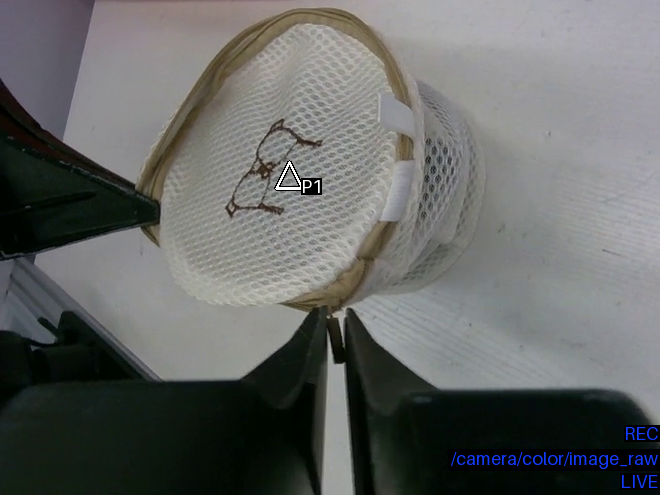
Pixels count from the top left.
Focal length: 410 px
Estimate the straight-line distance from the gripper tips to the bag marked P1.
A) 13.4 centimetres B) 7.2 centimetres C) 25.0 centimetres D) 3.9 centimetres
B) 7.2 centimetres
